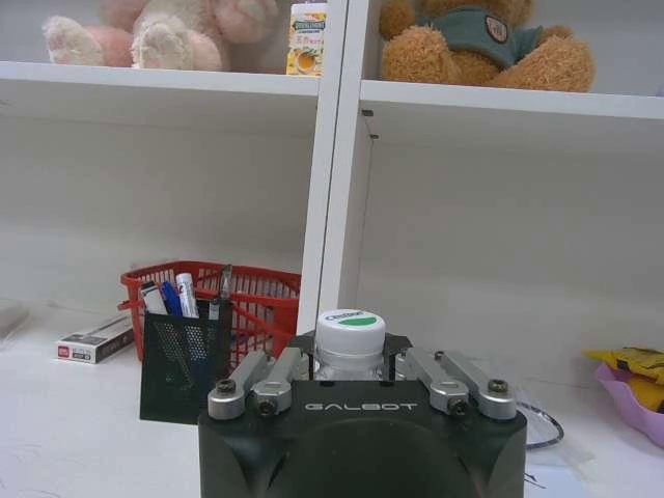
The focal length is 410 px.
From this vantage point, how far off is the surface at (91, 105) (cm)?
approx. 51.8 centimeters
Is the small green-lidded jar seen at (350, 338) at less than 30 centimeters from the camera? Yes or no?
yes
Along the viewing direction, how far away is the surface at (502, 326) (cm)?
approx. 59.7 centimeters
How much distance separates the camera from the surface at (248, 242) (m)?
approx. 0.647 meters
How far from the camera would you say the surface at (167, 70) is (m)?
approx. 0.392 meters
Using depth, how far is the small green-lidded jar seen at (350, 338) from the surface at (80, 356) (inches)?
approx. 18.3 inches
